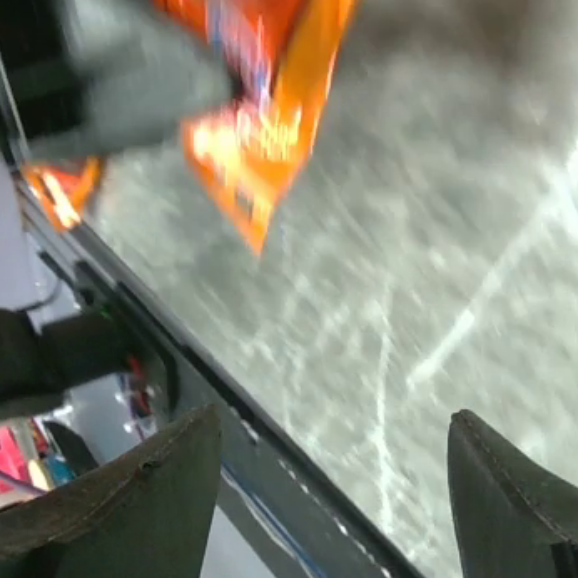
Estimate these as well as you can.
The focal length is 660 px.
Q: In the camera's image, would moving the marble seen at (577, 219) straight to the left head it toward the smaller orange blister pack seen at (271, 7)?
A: yes
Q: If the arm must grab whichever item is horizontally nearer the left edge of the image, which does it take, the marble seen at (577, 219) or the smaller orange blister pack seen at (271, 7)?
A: the smaller orange blister pack
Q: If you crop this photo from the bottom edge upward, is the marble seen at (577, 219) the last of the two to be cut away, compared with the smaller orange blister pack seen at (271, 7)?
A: no
